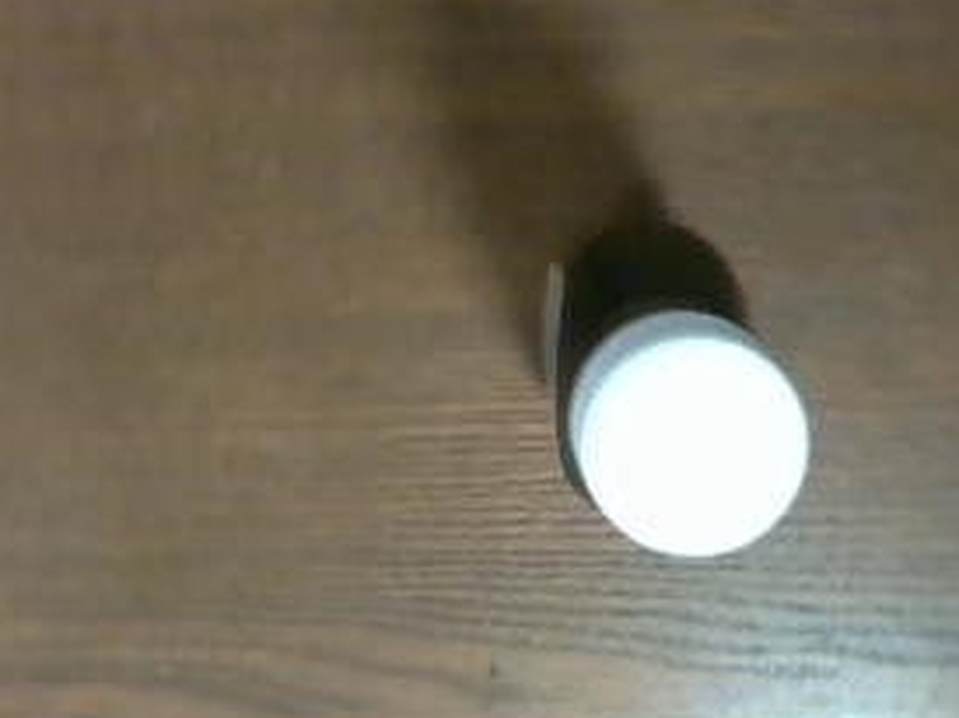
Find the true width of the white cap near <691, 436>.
~3.4cm
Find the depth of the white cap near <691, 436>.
~14.7cm
